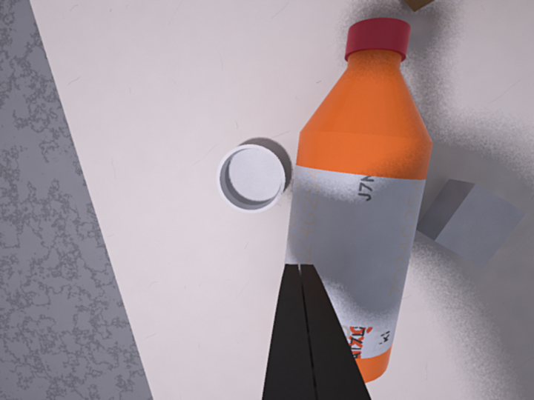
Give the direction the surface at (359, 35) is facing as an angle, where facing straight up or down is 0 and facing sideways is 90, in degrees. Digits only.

49

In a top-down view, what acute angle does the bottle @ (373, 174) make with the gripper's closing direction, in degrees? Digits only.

85

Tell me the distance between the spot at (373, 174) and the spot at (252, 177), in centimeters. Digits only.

8.9

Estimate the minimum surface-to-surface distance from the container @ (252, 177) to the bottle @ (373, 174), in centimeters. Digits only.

0.8

